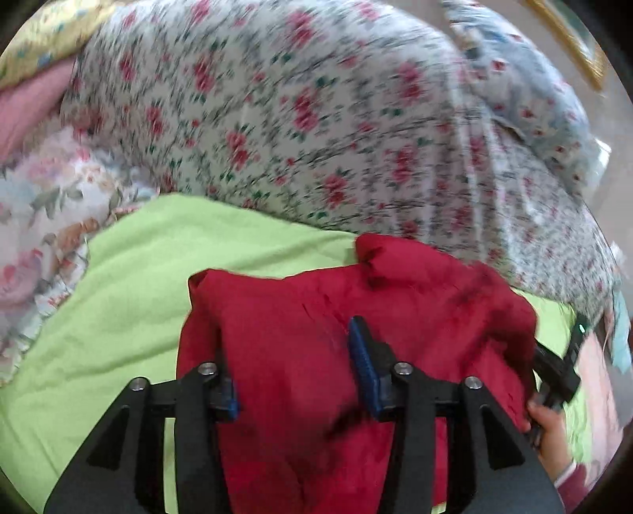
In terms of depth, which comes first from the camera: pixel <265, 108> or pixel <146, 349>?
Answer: pixel <146, 349>
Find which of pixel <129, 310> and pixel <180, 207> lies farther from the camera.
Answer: pixel <180, 207>
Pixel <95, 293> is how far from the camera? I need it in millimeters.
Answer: about 219 mm
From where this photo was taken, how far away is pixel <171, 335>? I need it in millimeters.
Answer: about 229 mm
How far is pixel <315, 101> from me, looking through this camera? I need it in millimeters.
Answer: about 250 mm
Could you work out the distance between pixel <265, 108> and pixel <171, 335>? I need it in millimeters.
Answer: about 287 mm
